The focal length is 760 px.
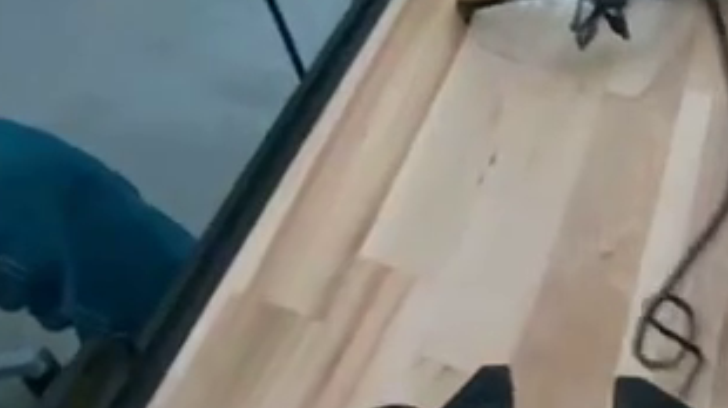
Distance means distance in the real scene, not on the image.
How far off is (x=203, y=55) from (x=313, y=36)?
20.9 cm

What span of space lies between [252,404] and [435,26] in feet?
0.811

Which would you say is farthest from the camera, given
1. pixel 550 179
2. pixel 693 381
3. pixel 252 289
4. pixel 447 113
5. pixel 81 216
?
pixel 81 216

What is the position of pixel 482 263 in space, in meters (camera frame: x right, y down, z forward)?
(0.058, 0.029, 0.361)

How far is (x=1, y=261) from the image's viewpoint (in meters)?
0.640

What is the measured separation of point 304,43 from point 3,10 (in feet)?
1.892

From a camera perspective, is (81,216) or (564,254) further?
(81,216)

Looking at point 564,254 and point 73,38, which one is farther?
point 73,38

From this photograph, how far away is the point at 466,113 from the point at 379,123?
1.87 inches

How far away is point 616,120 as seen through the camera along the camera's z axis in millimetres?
410

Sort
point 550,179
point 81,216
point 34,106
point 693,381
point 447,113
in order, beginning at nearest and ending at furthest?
point 693,381 → point 550,179 → point 447,113 → point 81,216 → point 34,106

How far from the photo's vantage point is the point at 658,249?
1.181 feet

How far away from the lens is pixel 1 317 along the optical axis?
121.7 cm

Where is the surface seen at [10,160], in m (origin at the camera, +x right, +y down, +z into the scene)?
(-0.267, -0.031, 0.644)

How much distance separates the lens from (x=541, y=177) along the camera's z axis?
0.390 metres

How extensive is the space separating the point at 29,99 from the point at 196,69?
289mm

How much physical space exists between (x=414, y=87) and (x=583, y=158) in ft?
0.335

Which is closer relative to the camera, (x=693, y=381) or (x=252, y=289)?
(x=693, y=381)

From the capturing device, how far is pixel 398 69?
440 millimetres

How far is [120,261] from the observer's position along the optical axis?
67.4 centimetres

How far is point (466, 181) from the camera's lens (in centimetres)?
39.1

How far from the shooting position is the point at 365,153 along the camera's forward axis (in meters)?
0.405

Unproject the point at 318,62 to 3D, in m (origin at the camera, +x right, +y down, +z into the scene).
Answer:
(-0.023, -0.078, 0.445)
